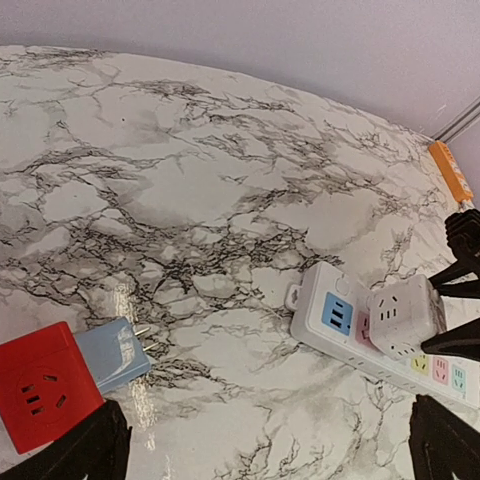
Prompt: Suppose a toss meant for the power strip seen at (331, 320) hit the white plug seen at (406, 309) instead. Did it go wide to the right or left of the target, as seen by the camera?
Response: Right

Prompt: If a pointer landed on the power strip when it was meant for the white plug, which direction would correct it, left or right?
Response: Right

